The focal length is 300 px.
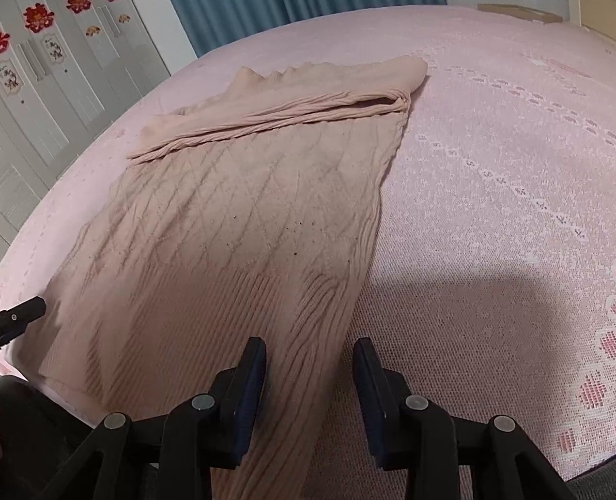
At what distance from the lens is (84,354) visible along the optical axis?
156 millimetres

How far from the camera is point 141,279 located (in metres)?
0.186

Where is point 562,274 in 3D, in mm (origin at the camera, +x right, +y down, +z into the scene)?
(129, 9, 111)

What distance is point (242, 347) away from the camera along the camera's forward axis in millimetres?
132

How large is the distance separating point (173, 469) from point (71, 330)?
20.5 centimetres

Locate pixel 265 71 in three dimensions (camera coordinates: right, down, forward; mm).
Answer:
(-85, -358, 516)

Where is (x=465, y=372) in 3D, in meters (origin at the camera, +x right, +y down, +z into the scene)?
(0.064, 0.049, 0.102)

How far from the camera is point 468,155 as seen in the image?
0.623 feet

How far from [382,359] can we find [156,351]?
119 millimetres

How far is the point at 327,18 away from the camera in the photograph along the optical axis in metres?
1.026

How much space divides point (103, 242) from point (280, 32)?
1.189 m

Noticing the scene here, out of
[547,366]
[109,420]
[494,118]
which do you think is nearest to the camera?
[109,420]

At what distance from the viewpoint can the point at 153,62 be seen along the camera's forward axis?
1.881m

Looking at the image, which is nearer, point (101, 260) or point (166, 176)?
point (101, 260)

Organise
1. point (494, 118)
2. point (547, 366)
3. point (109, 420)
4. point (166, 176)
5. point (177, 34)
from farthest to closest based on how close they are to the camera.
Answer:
1. point (177, 34)
2. point (166, 176)
3. point (494, 118)
4. point (547, 366)
5. point (109, 420)

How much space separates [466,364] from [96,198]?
1.580 feet

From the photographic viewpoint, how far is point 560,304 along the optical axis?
0.102m

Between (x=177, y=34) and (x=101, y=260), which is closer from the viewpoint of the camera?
(x=101, y=260)

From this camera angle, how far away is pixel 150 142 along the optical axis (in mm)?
355

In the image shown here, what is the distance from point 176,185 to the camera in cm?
25.8

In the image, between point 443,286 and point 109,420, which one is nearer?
point 109,420

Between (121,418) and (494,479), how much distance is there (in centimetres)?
9.9

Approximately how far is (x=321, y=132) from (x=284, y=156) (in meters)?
0.045
